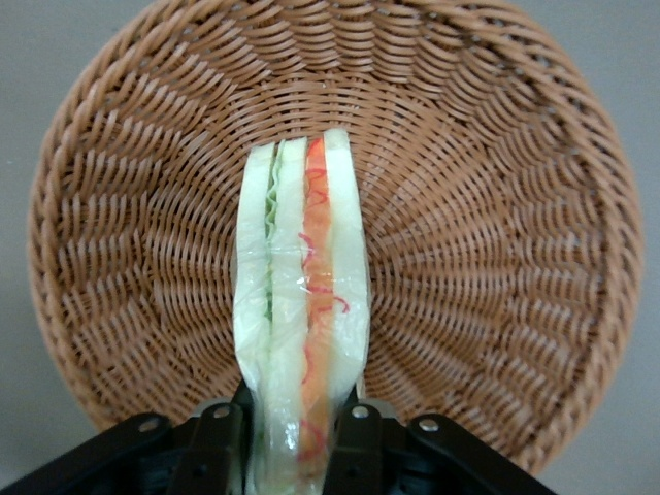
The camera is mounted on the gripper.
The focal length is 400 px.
> How far is the surface at (604, 352) from me, looking through this camera? (Unit: centimeters)
18.8
> Please tell me the depth of the sandwich located at (301, 310) as seen from the camera. (Unit: centimeters)
14.0
> Need depth of the surface at (615, 54) from the camera. (Unit: centimeters)
21.3
> I'm checking: the surface at (521, 433) further than 10 cm from the camera? (yes/no)
Yes.
> What is the direct line distance between the surface at (349, 331) and the surface at (615, 54)? (Unit: centimeters)
21.1
